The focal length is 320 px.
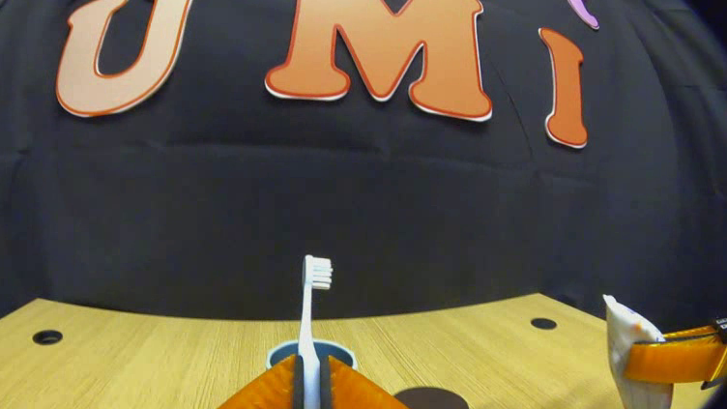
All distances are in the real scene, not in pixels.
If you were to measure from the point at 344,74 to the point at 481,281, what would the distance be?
19.93 inches

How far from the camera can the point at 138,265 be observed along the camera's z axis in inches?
15.69

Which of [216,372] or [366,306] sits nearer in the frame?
[216,372]

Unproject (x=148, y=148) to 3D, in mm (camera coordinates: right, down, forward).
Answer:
(-316, -104, 375)

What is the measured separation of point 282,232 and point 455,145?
1.079ft

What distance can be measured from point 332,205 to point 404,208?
0.12 meters

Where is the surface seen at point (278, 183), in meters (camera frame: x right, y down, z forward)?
(-0.123, -0.036, 0.440)

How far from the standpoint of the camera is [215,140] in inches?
15.88

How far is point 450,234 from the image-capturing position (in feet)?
1.76

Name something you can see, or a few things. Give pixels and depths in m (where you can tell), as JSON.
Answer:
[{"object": "dark round coaster", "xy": [433, 406], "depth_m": 0.288}, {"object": "white toothbrush", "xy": [307, 320]}, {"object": "pale blue cup", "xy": [342, 356]}]

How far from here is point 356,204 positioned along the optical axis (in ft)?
1.57

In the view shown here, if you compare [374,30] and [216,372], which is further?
[374,30]

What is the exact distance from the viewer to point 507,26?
501 mm

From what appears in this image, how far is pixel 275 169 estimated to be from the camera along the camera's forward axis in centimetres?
43.5

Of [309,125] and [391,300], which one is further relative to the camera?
[391,300]

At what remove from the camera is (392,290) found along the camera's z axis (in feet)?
1.75

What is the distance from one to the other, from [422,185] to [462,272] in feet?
0.71

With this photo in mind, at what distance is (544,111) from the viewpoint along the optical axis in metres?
0.55
